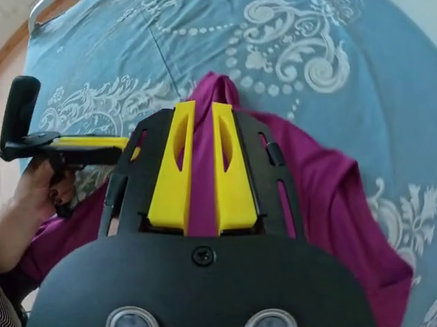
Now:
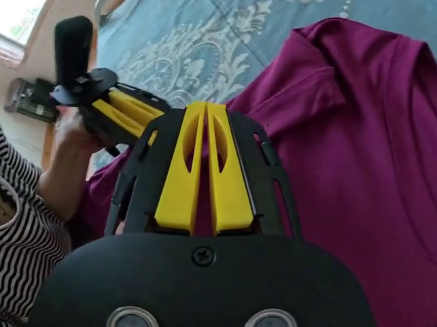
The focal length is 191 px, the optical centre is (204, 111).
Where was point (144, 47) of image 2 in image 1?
[81, 89]
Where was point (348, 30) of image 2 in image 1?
[294, 138]
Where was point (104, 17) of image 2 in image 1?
[38, 26]
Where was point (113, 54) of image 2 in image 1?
[44, 81]
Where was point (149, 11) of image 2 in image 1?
[91, 41]
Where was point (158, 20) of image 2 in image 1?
[100, 58]
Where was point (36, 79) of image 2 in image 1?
out of view
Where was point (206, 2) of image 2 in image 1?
[156, 57]
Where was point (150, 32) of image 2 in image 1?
[89, 71]
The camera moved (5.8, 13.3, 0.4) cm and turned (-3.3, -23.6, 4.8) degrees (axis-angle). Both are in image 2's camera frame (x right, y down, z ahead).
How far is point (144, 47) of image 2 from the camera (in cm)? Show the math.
Same point in image 1: (81, 89)
Lens distortion: too large to triangulate
Depth by eye ≈ 60.2 cm
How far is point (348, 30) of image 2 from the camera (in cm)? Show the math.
Same point in image 1: (294, 138)
Lens distortion: too large to triangulate
Depth by eye ≈ 22.2 cm
